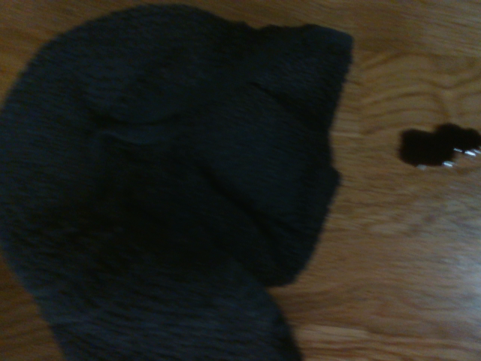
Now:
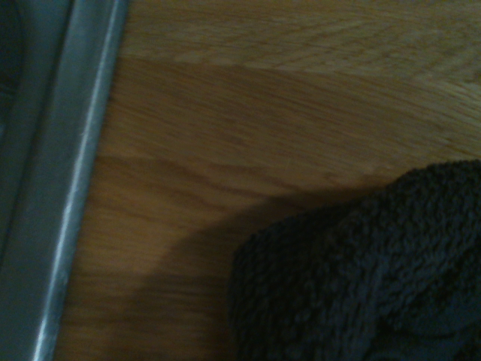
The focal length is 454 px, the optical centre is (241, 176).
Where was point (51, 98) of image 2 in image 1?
out of view
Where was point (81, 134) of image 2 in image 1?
out of view
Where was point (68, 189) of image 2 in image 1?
out of view
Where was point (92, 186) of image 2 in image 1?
out of view
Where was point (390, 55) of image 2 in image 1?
out of view
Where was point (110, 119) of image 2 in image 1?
out of view
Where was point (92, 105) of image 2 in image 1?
out of view
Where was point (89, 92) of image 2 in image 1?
out of view
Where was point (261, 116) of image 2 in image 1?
out of view
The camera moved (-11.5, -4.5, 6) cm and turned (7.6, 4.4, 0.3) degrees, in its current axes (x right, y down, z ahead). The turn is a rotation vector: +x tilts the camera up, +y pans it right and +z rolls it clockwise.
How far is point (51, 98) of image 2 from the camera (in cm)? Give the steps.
Match in image 1: out of view, so can't triangulate
Estimated depth: about 21.8 cm
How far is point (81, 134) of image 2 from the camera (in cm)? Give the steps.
Match in image 1: out of view, so can't triangulate
Estimated depth: about 21.6 cm
